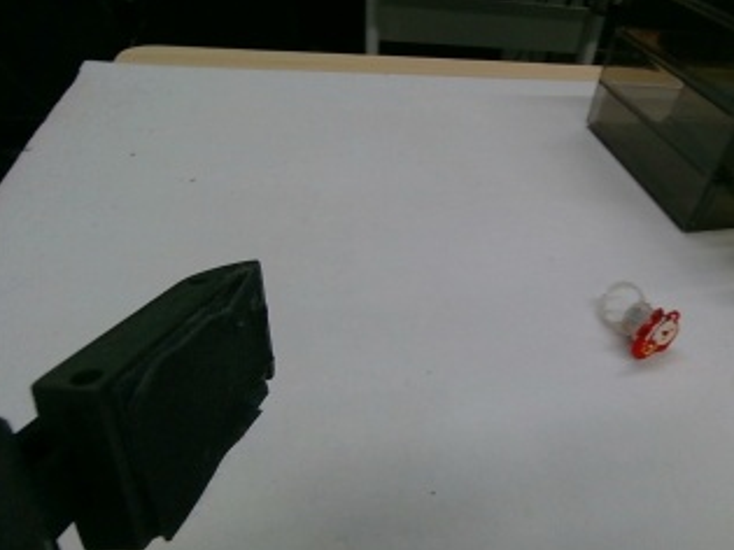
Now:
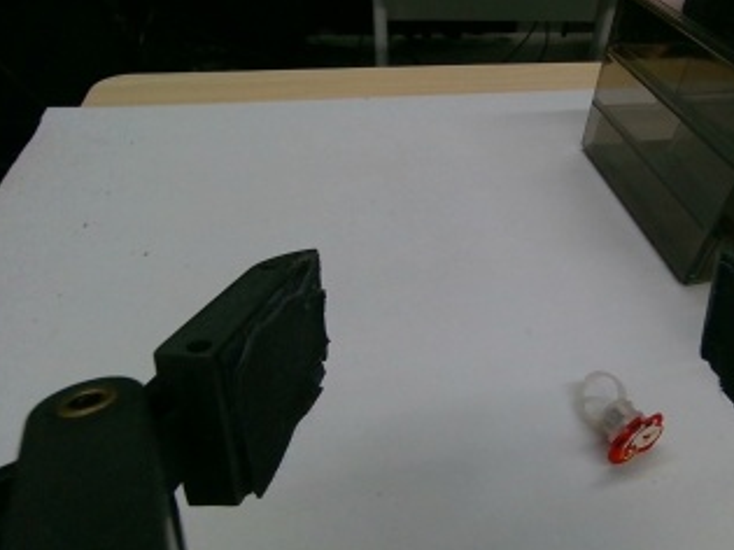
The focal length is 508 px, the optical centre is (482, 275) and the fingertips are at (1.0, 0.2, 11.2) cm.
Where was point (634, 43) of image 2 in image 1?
[639, 28]
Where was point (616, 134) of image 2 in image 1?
[621, 106]
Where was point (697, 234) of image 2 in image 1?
[698, 183]
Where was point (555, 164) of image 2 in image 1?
[562, 137]
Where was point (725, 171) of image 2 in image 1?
[724, 122]
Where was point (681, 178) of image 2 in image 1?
[684, 137]
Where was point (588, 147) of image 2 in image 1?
[593, 125]
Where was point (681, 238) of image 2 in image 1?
[682, 194]
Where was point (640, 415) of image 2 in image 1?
[660, 310]
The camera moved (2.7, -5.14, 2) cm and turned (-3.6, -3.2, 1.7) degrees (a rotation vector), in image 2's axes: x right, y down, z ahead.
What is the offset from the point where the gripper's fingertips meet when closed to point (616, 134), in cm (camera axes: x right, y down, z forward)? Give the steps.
Match in image 1: (621, 106)
Lens distortion: small
With the camera's turn undone = (621, 106) rotated by (3.6, 3.2, -1.7) degrees = (650, 62)
Disparity in y = 62 − 134 = -72 px
Pixels from centre = 62 − 275 = -213 px
Depth = (focal length × move down − pixels from centre × move ahead) ÷ disparity = (508 × (-5.14) − (-213) × 2) ÷ (-72) = (-2611.12 − (-426)) ÷ (-72) = -2185.12 ÷ (-72) = 30.3 cm
Right of the camera = (x − centre x) × depth ÷ focal length = (616 − 482) × 30.3 ÷ 508 = 8.0 cm
Down from the camera = (y − centre y) × depth ÷ focal length = (134 − 275) × 30.3 ÷ 508 = -8.4 cm
Offset = (right, down, depth) − fingertips = (8.0, -8.4, 30.3) − (1.0, 0.2, 11.2) = (7.0, -8.6, 19.1) cm
Between the fingers? no
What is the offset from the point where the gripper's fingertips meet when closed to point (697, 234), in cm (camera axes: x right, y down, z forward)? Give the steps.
Match in image 1: (698, 183)
Lens distortion: small
With the camera's turn undone = (698, 183) rotated by (3.6, 3.2, -1.7) degrees = (732, 140)
Disparity in y = 140 − 234 = -94 px
Pixels from centre = 140 − 275 = -135 px
Depth = (focal length × move down − pixels from centre × move ahead) ÷ disparity = (508 × (-5.14) − (-135) × 2) ÷ (-94) = (-2611.12 − (-270)) ÷ (-94) = -2341.12 ÷ (-94) = 24.9 cm
Right of the camera = (x − centre x) × depth ÷ focal length = (697 − 482) × 24.9 ÷ 508 = 10.5 cm
Down from the camera = (y − centre y) × depth ÷ focal length = (234 − 275) × 24.9 ÷ 508 = -2.0 cm
Offset = (right, down, depth) − fingertips = (10.5, -2.0, 24.9) − (1.0, 0.2, 11.2) = (9.5, -2.2, 13.7) cm
Between the fingers? no
